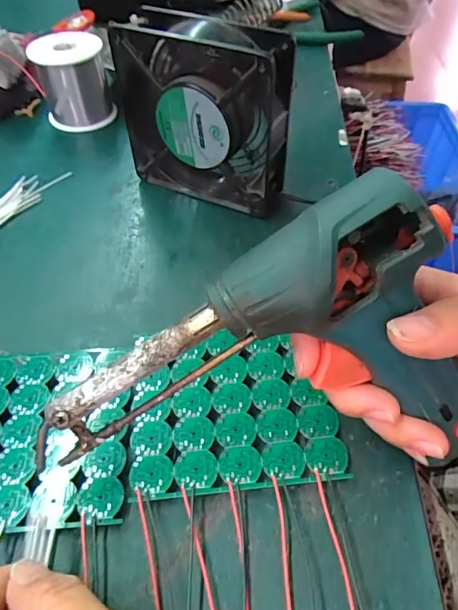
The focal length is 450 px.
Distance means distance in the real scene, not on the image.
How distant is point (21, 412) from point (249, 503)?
0.419 feet

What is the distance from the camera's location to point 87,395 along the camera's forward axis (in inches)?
7.13

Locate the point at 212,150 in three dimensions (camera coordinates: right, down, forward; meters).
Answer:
(-0.012, -0.112, 0.324)

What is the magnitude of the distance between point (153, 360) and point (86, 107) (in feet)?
1.154

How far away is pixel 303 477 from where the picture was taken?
21.7cm

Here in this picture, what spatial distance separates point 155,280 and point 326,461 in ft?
0.533

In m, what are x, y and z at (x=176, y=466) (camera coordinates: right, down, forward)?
(-0.026, 0.079, 0.220)

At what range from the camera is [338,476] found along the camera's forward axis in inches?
8.53

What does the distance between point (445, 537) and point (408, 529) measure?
0.219 feet

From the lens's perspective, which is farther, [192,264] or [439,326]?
[192,264]

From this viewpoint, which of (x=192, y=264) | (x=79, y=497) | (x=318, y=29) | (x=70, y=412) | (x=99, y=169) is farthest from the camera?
(x=318, y=29)

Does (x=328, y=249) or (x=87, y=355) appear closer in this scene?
(x=328, y=249)

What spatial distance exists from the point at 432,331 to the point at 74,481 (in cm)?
17.5

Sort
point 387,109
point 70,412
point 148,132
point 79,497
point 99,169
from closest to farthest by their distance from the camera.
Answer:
point 70,412 → point 79,497 → point 148,132 → point 99,169 → point 387,109

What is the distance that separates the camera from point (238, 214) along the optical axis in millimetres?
354

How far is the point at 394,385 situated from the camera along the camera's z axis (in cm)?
19.7

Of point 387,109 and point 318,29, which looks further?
point 387,109

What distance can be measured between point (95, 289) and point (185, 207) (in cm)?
10.8

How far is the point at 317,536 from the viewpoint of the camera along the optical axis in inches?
8.14

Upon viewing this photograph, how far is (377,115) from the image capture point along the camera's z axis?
3.581ft

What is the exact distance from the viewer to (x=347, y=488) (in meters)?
0.219

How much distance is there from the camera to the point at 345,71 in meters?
1.217

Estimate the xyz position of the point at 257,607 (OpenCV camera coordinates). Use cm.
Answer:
(1.2, 12.8, 18.9)
